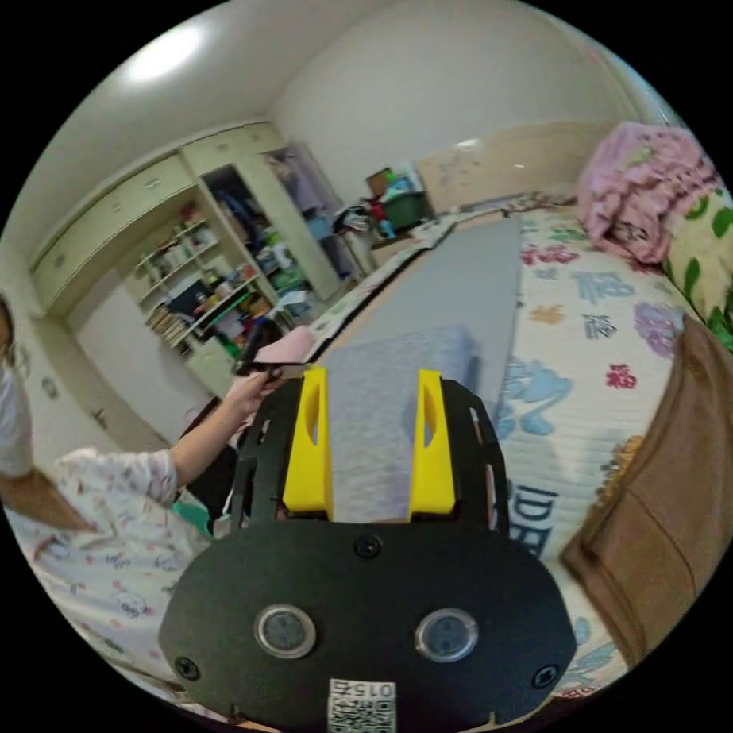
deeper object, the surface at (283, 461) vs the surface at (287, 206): the surface at (287, 206)
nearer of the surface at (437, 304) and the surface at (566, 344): the surface at (566, 344)
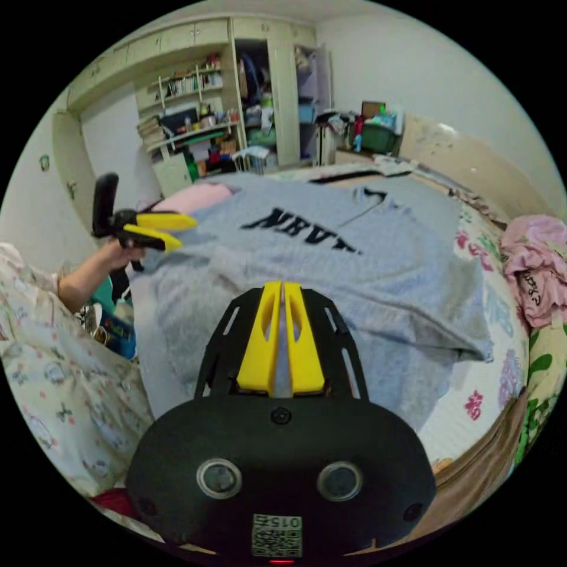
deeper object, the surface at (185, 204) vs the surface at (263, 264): the surface at (185, 204)
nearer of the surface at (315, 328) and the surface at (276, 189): the surface at (315, 328)
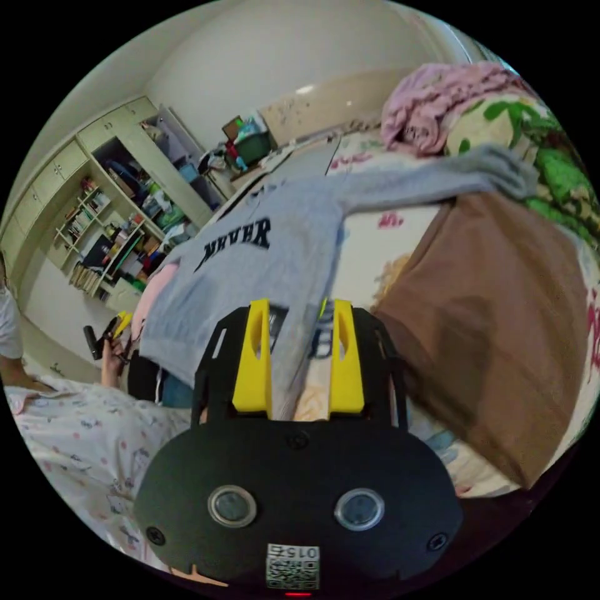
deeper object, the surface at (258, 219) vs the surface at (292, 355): the surface at (258, 219)
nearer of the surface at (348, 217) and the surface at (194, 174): the surface at (348, 217)
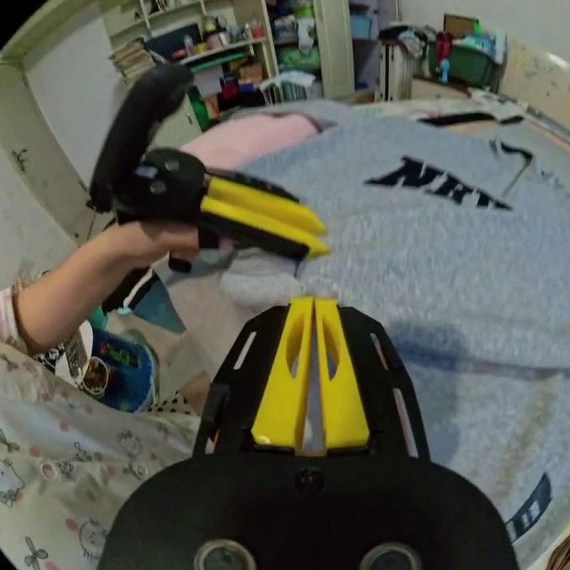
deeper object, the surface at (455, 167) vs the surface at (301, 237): the surface at (455, 167)
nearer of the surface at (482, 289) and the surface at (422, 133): the surface at (482, 289)
